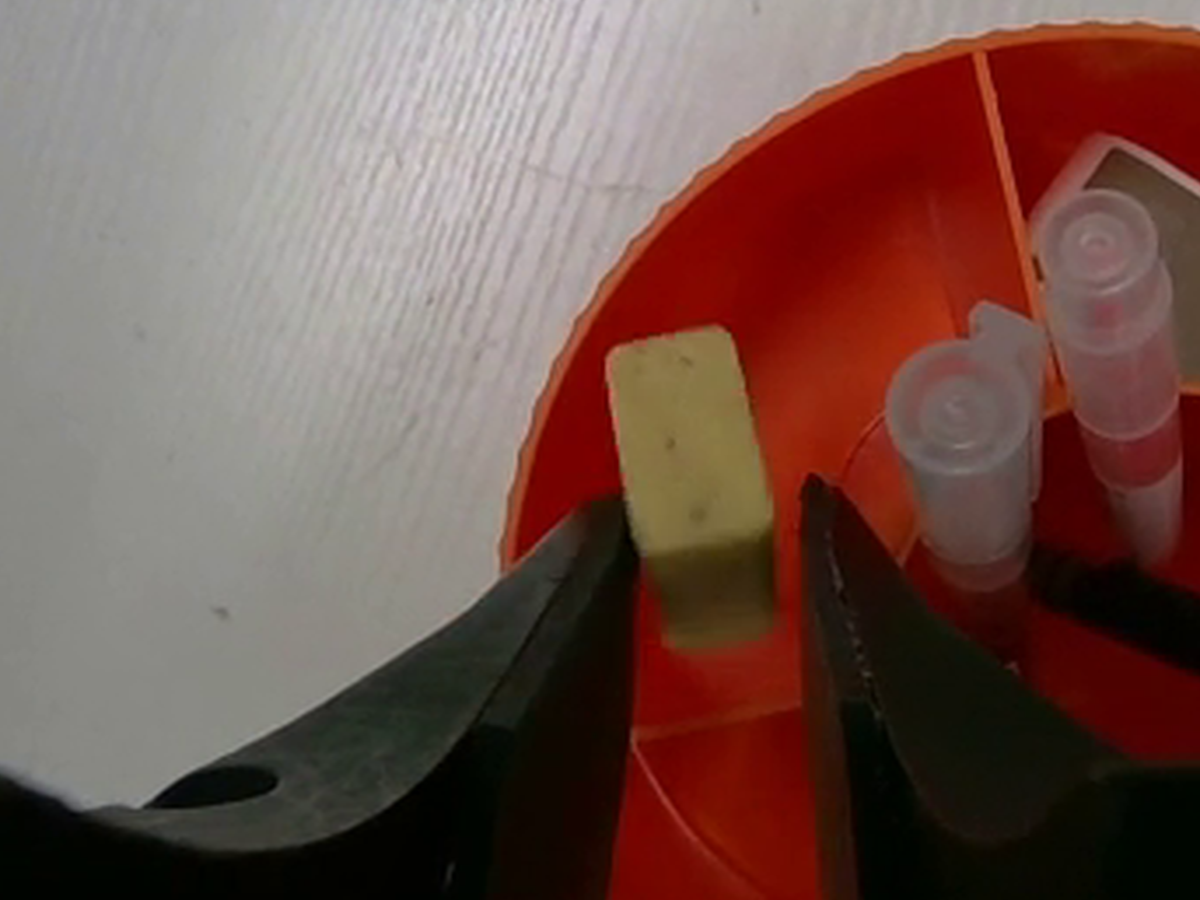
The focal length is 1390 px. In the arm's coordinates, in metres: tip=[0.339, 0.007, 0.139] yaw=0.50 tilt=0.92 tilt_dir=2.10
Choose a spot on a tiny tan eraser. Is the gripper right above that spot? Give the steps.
Tiny tan eraser: pixel (694, 471)
Where the gripper would land: (717, 521)
Error right in the image ~ -0.001 m
Error up in the image ~ 0.006 m
Image right, in the arm's axes = (cos(yaw), sin(yaw)) = (cos(0.50), sin(0.50)) = (0.878, 0.479)
Image up, in the arm's axes = (-sin(yaw), cos(yaw)) = (-0.479, 0.878)
Move = error right * image right + error up * image up = -0.001 * (0.878, 0.479) + 0.006 * (-0.479, 0.878) = (-0.004, 0.005) m
Target = tip + move = (0.339, 0.007) + (-0.004, 0.005) = (0.335, 0.012) m
Distance to move = sqrt((-0.004)**2 + 0.005**2) = 0.006 m
Lined up (within 0.02 m)? 0.006 < 0.02, so yes
